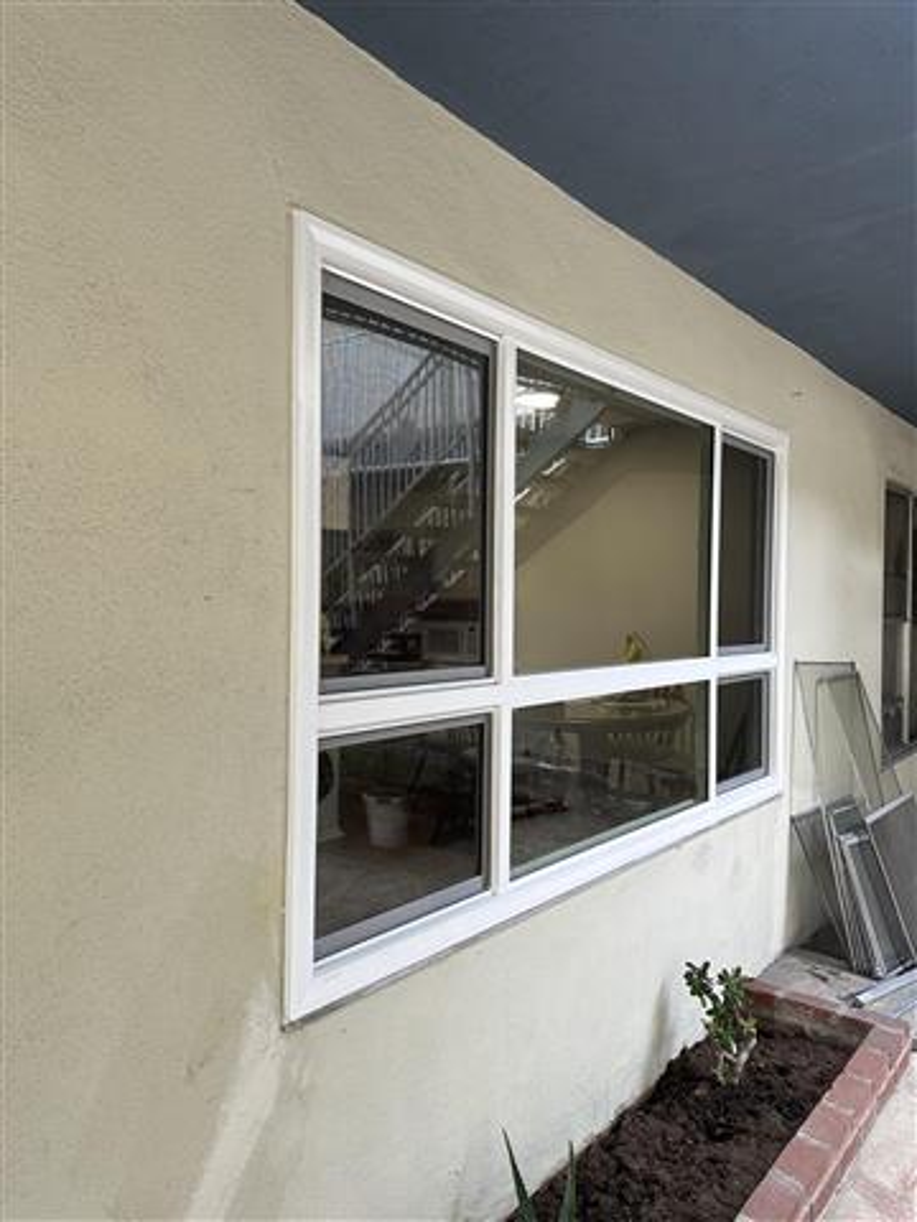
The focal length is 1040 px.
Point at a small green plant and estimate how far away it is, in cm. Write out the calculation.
Pixel: (724, 1017)
Edge pixels: (709, 961), (737, 1083)
Apparent size = √((737 - 709)² + (1083 - 961)²) = 125 px
Physical size ≈ 38.7 cm
Depth = focal length × physical size / apparent size = 1040 × 38.7 / 125 = 322.0 cm
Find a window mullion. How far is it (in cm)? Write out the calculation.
Pixel: (500, 614)
Edge pixels: (500, 889), (505, 339)
Apparent size = √((505 - 500)² + (889 - 339)²) = 550 px
Physical size ≈ 139.8 cm
Depth = focal length × physical size / apparent size = 1040 × 139.8 / 550 = 264.3 cm
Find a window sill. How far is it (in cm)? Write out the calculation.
Pixel: (510, 905)
Edge pixels: (286, 1006), (775, 782)
Apparent size = √((775 - 286)² + (1006 - 782)²) = 538 px
Physical size ≈ 128.4 cm
Depth = focal length × physical size / apparent size = 1040 × 128.4 / 538 = 248.2 cm
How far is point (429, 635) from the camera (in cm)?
250.3
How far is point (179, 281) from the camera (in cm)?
189.0
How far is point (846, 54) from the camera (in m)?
2.192
